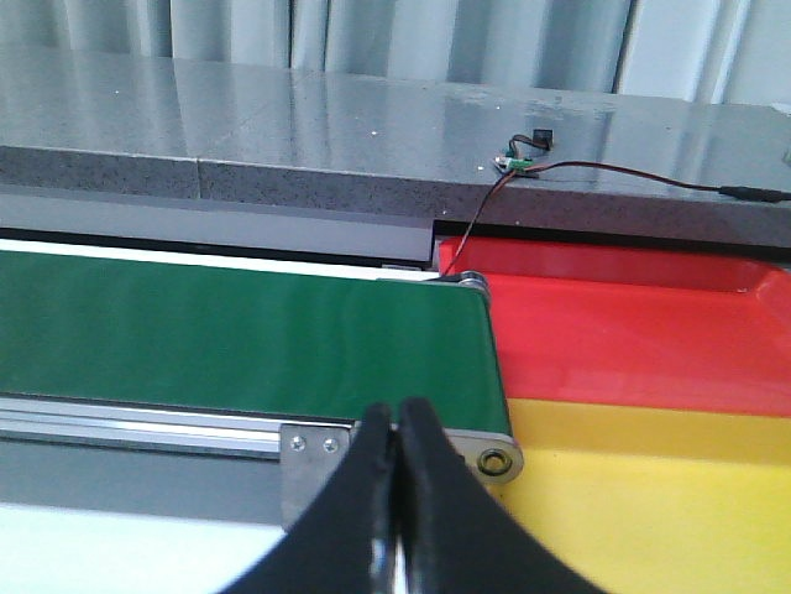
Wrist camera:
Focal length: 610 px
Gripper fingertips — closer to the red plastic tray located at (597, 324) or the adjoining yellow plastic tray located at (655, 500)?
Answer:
The adjoining yellow plastic tray sits closer.
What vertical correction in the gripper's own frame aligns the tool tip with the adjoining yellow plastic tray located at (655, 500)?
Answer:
Move the gripper 16.5 cm down.
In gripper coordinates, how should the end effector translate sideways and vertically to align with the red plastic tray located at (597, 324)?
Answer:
It's 17.2 cm right and 14.8 cm down in the gripper's frame.
